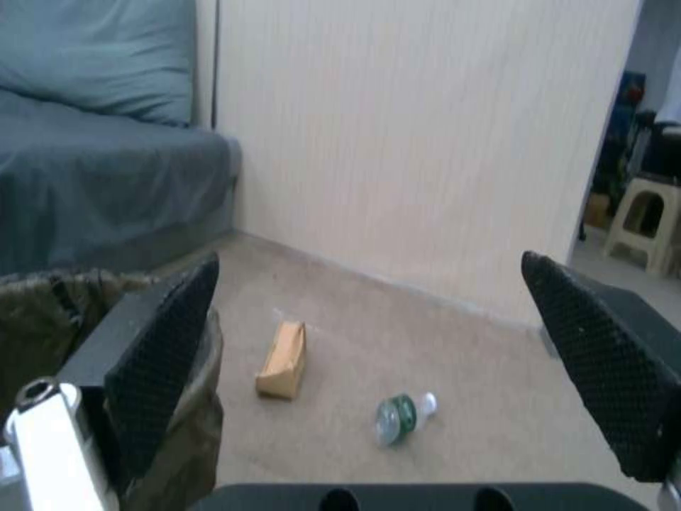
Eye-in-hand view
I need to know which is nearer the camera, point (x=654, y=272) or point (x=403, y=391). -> Point (x=403, y=391).
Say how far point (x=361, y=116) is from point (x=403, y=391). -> Around 0.76 m.
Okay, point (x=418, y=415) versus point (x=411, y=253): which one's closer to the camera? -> Point (x=418, y=415).
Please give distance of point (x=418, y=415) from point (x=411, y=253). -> Around 0.63 m.
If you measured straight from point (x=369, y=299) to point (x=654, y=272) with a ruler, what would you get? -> Around 2.26 m.
